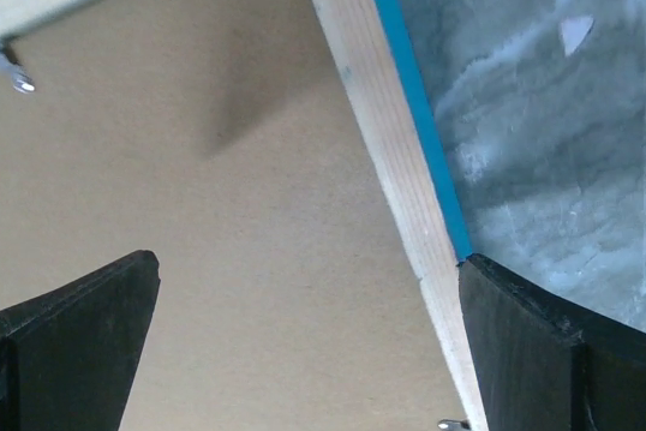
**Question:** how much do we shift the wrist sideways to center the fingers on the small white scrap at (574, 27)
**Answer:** Right 6.7 centimetres.

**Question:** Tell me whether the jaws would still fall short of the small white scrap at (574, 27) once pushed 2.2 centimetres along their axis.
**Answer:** Yes.

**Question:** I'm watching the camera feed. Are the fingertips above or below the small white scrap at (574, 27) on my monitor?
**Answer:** Below.

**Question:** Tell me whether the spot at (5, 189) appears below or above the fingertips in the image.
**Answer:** Above.

